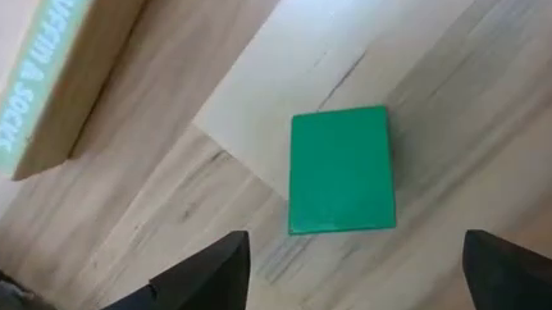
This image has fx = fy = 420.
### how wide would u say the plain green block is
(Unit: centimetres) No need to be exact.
Around 3cm.

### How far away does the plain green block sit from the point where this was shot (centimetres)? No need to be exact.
Around 12cm.

